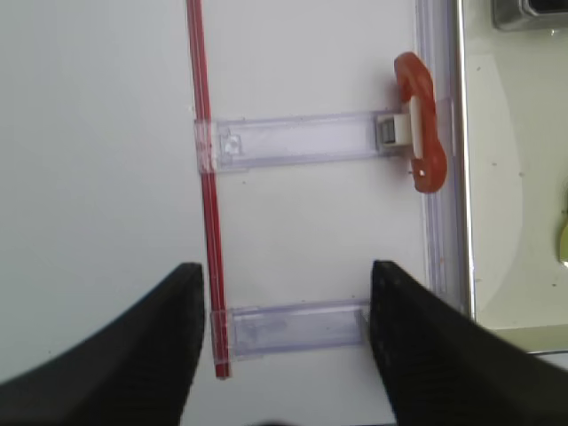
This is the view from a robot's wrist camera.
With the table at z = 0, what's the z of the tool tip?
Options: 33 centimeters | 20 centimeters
20 centimeters
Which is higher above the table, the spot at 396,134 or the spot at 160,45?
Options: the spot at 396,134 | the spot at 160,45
the spot at 396,134
